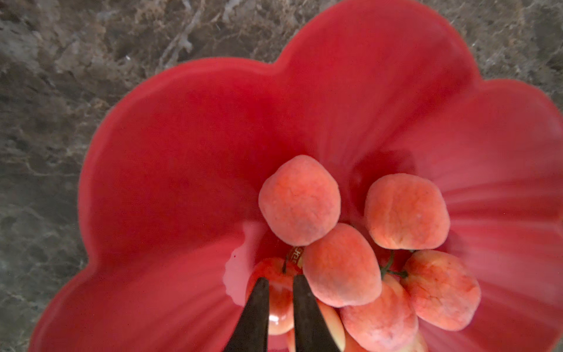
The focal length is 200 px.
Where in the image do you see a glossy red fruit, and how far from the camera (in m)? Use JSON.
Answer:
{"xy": [279, 304], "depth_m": 0.107}

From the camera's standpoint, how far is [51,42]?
0.316ft

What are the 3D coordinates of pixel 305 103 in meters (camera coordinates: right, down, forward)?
(0.011, -0.029, 0.086)

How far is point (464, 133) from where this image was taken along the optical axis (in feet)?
0.325

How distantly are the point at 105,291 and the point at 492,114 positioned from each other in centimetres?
17.9

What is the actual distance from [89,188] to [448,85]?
0.142m

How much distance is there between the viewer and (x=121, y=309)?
8.4 cm

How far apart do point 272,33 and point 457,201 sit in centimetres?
14.6

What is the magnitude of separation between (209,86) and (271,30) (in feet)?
0.229

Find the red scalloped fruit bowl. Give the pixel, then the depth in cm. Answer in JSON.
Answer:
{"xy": [182, 153], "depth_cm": 7.6}

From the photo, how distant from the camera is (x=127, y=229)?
7.2 centimetres

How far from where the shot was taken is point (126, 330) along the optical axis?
8.8cm

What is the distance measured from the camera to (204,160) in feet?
0.276

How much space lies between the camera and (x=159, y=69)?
0.105 metres

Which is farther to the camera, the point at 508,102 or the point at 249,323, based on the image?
the point at 508,102

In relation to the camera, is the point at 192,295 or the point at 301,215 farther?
the point at 192,295

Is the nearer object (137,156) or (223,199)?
(137,156)

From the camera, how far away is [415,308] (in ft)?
0.392

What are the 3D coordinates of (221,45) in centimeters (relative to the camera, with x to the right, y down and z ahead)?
(-3.2, -6.7, 10.9)
